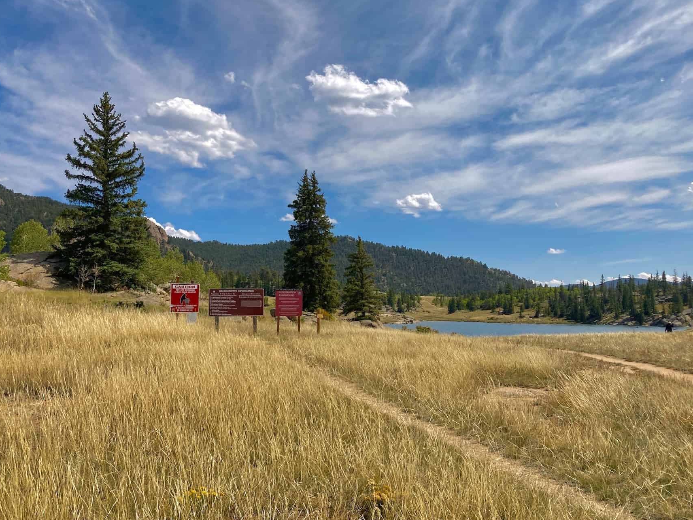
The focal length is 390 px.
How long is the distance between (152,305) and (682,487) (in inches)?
948

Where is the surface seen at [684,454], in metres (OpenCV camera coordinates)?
(4.35, 2.51, 5.29)

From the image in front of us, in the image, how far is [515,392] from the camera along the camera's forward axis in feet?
30.8

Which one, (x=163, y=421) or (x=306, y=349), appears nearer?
(x=163, y=421)

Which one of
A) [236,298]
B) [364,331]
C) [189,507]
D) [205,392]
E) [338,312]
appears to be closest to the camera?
[189,507]

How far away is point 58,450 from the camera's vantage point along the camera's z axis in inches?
158

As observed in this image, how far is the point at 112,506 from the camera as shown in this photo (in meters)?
3.20

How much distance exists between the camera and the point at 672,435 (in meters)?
6.15

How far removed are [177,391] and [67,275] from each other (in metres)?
27.3

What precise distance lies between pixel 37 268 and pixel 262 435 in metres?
31.4

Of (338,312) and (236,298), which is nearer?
(236,298)

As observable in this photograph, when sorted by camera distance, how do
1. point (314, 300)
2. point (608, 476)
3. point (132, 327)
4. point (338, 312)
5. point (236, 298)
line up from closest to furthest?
point (608, 476)
point (132, 327)
point (236, 298)
point (314, 300)
point (338, 312)

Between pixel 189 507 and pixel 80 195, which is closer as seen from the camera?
pixel 189 507

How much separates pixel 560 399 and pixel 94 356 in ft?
32.2

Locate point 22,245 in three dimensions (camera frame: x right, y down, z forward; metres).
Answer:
(-56.33, -2.44, 66.23)

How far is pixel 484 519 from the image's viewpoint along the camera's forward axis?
11.4 feet

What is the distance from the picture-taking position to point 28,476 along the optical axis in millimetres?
3489

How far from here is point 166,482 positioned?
366 centimetres

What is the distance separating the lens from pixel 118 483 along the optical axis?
364 centimetres

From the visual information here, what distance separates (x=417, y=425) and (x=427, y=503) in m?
2.76

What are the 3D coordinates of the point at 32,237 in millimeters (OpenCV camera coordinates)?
(-55669, -3995, 67628)

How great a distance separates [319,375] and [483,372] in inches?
179

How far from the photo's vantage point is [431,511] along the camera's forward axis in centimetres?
336
